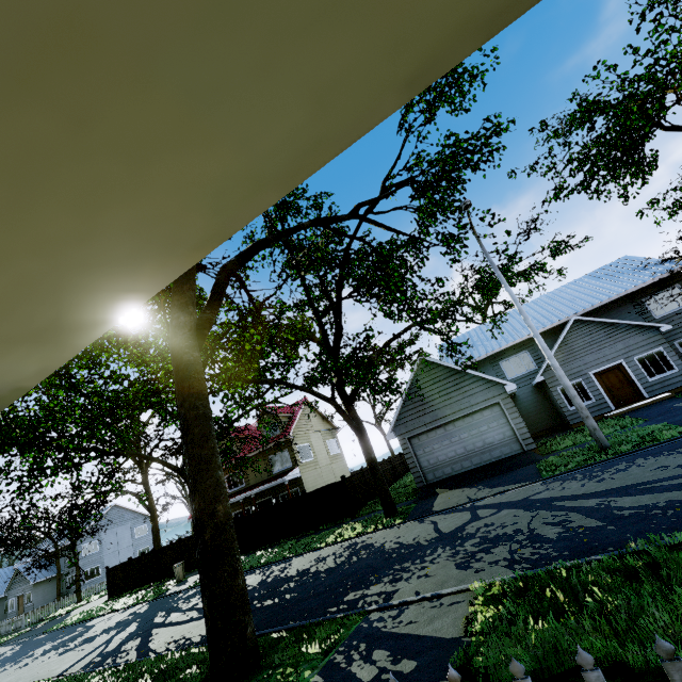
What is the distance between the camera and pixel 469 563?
7.03 metres

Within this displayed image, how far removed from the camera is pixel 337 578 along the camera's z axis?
9.48 m

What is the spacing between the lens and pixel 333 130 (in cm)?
98

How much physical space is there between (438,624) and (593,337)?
65.2 ft

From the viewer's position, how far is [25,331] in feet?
4.22

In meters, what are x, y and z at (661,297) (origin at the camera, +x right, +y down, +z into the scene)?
(19.34, -2.61, 20.59)

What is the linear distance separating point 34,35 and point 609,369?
24.1 m

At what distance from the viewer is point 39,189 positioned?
847 mm

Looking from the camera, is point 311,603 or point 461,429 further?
point 461,429

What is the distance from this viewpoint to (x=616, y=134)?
12.8m

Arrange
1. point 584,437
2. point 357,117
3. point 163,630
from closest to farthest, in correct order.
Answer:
point 357,117
point 163,630
point 584,437

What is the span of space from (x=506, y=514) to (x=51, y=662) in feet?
57.1

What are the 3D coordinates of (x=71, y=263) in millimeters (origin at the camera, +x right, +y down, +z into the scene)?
(-853, -245, 1081)

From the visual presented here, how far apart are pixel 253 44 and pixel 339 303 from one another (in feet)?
56.8

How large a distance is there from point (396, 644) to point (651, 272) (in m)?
26.2

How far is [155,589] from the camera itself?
68.8 feet

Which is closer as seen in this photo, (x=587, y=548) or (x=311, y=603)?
(x=587, y=548)

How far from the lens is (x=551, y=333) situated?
2302 cm

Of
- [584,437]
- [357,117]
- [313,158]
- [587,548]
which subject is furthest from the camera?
[584,437]

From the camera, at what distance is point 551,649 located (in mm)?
3354

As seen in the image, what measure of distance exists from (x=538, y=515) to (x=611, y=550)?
2964 mm

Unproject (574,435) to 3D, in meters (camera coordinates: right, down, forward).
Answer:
(11.21, 4.52, 16.34)
